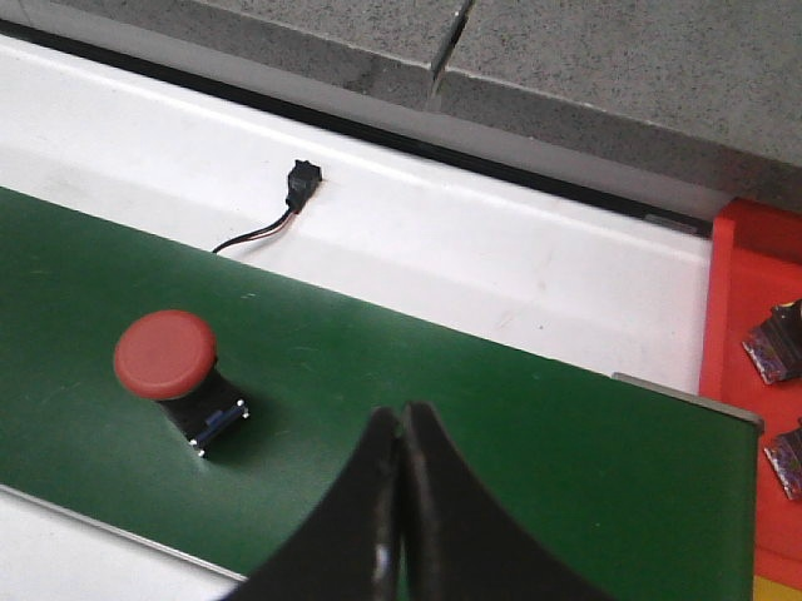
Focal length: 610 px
Input: If the red cap seen at (166,356) were pushed directly toward the centre of the photo, which way would it move in the image, left or right?
A. left
B. right
Output: B
Input: If the image were flipped so that left becomes right, which side of the red cap seen at (166,356) would the black connector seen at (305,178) be on, left or right?
A. left
B. right
Output: A
Input: Relative to the black connector, does the gripper go away from or toward it when sliding slightly right in the camera's view?
A. toward
B. away from
Output: B
Input: To get the red tray seen at (756,268) out of the picture by the longest sideways route, do I slide it right or left?
A. right
B. left
Output: B
